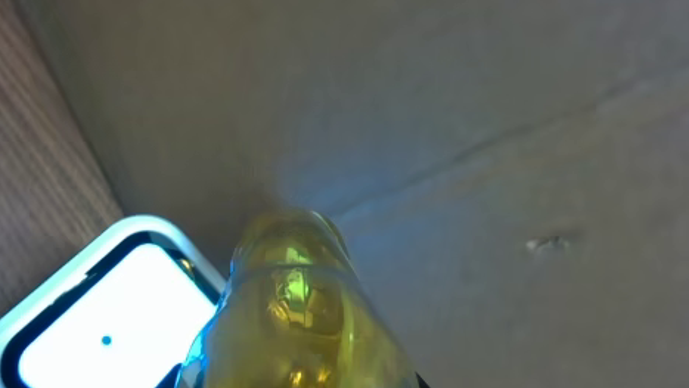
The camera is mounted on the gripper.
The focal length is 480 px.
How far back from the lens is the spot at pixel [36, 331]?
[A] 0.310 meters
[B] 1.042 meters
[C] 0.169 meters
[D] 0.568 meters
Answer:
C
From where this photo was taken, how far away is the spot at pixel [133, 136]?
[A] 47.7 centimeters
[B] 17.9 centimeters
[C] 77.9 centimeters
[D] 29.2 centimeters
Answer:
D
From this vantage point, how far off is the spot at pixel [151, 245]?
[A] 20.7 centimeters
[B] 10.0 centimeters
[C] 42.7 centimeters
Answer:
A
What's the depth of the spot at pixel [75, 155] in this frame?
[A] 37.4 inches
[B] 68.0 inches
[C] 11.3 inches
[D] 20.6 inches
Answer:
C
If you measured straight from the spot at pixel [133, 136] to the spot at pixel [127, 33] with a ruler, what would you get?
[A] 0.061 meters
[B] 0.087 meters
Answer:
A
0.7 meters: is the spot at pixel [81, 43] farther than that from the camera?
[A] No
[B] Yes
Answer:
A
